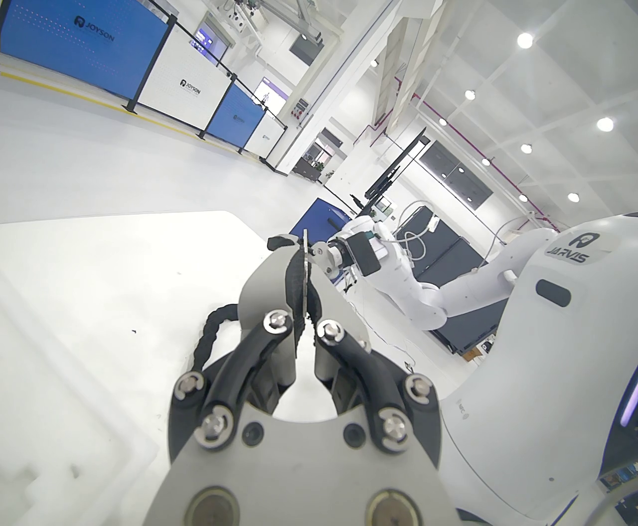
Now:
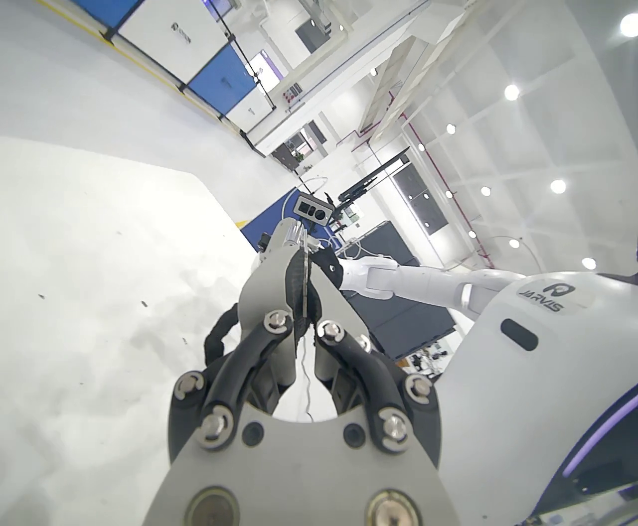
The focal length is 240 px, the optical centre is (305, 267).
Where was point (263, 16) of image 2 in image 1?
[257, 46]
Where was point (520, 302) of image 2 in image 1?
[548, 261]
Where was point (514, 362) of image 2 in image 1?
[553, 321]
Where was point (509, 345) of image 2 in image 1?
[546, 305]
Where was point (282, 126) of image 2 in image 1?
[297, 142]
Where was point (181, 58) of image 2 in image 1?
[195, 109]
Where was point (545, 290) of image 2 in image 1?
[571, 243]
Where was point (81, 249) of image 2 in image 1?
[152, 291]
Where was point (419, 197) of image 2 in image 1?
[453, 172]
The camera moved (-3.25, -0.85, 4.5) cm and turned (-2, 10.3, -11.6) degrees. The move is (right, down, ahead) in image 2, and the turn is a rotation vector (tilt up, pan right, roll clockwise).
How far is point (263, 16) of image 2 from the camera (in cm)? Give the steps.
Same point in image 1: (257, 46)
Lens distortion: too large to triangulate
Depth by eye ≈ 464.5 cm
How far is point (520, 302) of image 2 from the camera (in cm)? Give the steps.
Same point in image 1: (548, 261)
Lens distortion: too large to triangulate
Depth by eye ≈ 33.8 cm
